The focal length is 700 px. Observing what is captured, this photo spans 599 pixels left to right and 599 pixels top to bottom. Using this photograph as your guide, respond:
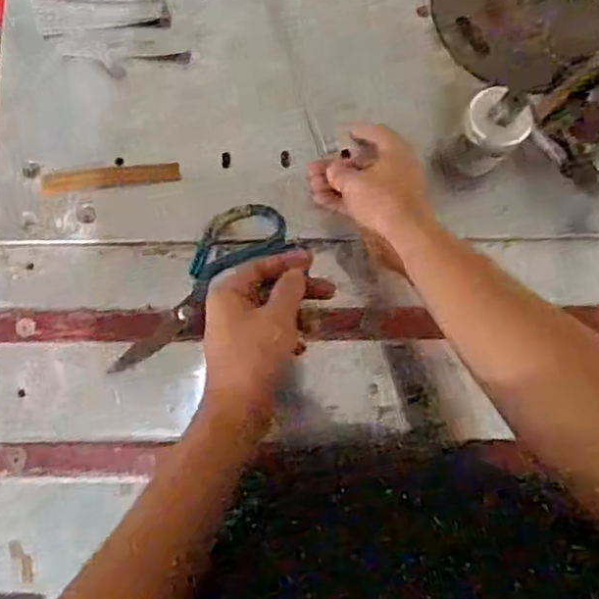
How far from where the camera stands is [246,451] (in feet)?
1.590

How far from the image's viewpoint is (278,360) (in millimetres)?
518

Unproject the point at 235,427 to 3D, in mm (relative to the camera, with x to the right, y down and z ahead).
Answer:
(-45, 83, 490)

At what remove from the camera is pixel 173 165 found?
0.692 m

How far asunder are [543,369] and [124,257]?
394 mm

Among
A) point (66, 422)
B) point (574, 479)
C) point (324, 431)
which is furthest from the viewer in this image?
point (66, 422)

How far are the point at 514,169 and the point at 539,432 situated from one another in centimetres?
32.6

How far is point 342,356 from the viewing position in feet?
1.702

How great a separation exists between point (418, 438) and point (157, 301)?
11.58 inches

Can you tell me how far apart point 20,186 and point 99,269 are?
0.114 meters

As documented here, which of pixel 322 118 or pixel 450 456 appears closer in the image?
pixel 450 456

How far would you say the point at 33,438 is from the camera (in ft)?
2.174

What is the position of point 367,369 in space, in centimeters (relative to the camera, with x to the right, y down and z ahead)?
(4.6, 4.6, 51.5)

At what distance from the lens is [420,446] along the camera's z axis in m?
0.486

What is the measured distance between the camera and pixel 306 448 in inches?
19.32

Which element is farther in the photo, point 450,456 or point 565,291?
point 565,291

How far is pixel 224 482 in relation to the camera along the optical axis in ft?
1.556

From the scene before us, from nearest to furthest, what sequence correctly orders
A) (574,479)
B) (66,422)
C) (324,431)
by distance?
(574,479)
(324,431)
(66,422)

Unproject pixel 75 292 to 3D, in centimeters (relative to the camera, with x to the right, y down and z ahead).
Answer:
(-21.9, -0.9, 67.3)

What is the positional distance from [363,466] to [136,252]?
0.317 m

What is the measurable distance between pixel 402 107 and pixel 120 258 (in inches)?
12.64

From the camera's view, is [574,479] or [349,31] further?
[349,31]

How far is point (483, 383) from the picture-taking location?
0.491 metres
